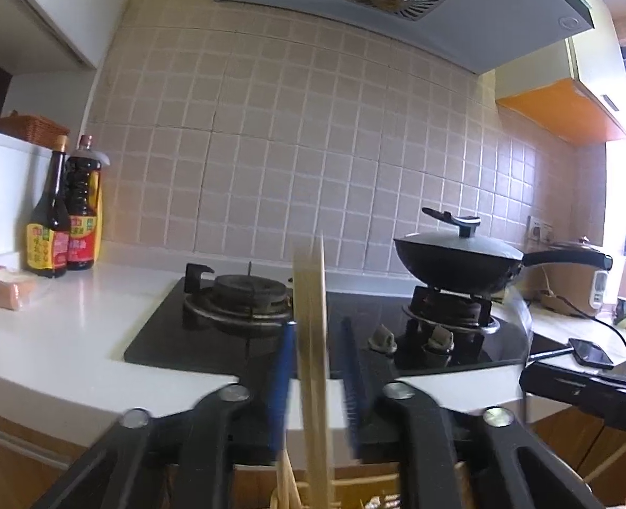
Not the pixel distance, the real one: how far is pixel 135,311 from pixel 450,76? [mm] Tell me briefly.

1069 mm

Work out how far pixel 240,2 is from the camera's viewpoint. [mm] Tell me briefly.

Maybe 703 mm.

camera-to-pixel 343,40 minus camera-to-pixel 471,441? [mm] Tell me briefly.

By about 721 mm.

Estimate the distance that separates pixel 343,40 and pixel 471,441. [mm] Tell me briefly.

It's about 978 mm.

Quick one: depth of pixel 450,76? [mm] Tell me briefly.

The camera is 873 mm from pixel 450,76.

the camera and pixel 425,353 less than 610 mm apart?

yes

